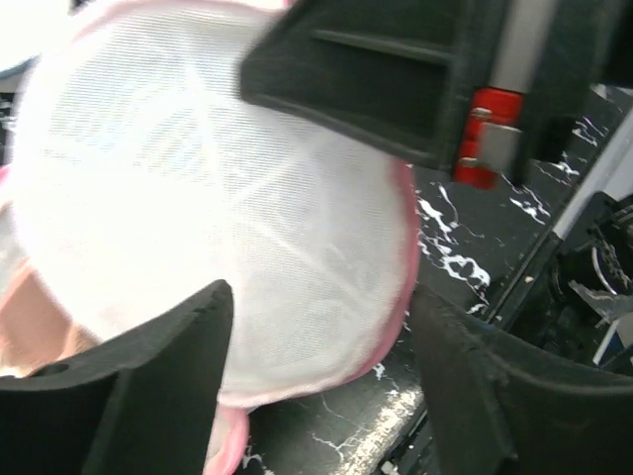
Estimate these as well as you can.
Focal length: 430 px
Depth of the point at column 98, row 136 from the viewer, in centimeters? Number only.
14.8
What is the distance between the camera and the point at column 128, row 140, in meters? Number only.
0.149
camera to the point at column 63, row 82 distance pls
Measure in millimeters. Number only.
143
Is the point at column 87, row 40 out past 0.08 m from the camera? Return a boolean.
true
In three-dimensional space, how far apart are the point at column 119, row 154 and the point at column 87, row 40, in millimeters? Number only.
37
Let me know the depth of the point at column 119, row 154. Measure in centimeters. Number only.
15.0
